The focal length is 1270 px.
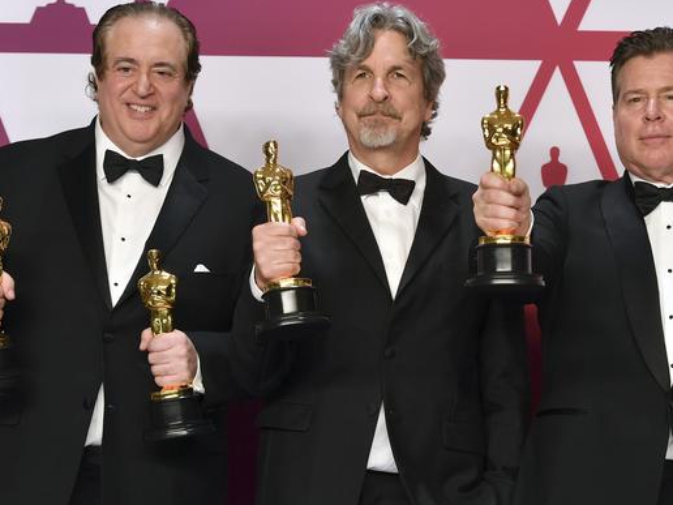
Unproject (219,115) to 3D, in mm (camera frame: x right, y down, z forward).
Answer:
(-404, -475, 4414)

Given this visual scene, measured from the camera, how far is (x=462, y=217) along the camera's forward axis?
341cm

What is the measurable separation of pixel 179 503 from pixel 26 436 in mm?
437

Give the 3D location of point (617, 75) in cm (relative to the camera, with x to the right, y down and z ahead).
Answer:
(76, -48, 343)

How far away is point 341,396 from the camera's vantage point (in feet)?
10.5

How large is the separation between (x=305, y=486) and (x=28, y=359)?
82 cm

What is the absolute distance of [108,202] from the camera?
3.50m

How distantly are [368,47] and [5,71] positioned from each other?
1.62m

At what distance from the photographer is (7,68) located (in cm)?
445

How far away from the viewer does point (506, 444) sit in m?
3.26

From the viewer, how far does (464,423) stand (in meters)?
3.26

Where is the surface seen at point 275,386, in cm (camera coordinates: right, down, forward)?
(-16, 35, 328)

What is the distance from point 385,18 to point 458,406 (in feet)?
3.46

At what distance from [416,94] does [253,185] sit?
0.54 metres

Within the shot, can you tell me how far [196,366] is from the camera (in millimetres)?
3244

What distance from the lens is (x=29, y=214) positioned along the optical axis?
11.4ft

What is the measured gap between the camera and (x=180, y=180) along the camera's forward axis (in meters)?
3.51

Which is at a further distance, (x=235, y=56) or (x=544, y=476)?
(x=235, y=56)

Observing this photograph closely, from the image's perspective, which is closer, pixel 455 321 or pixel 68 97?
pixel 455 321

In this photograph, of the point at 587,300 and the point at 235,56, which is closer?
the point at 587,300

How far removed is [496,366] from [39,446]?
1206 mm
